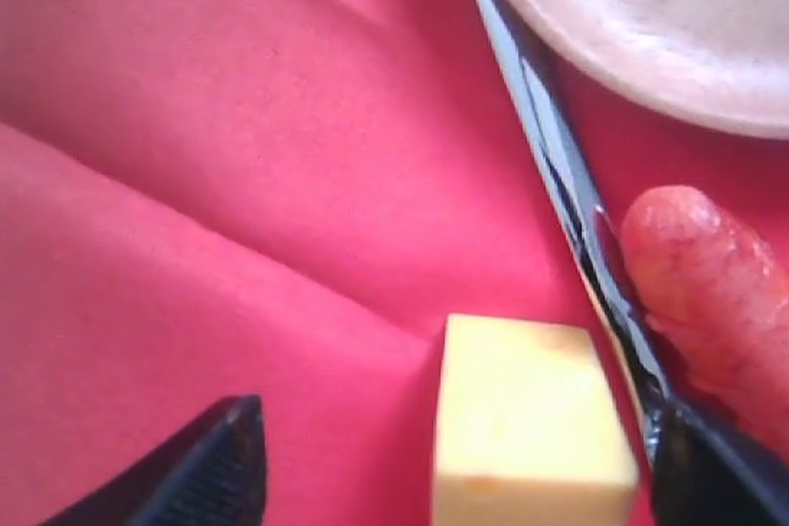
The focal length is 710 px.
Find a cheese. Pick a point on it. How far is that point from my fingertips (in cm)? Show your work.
Where the fingertips would meet: at (468, 448), depth ≈ 12.0 cm
Cheese: at (536, 464), depth ≈ 11.7 cm
Forward = object depth - fingertip depth = 11.7 - 12.0 = -0.3 cm
Right of the fingertips ≈ 1.1 cm
Down from the fingertips ≈ 0.2 cm
Straight-line distance = sqrt(forward^2 + right^2 + down^2) = sqrt((-0.3)^2 + 1.1^2 + 0.2^2) = 1.2 cm
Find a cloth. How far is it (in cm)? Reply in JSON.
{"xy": [267, 169], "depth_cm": 15.7}
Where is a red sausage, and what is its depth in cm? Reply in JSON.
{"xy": [785, 366], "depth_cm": 13.6}
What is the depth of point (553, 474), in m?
0.117
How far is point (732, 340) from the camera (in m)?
0.136
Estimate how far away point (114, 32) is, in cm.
15.5
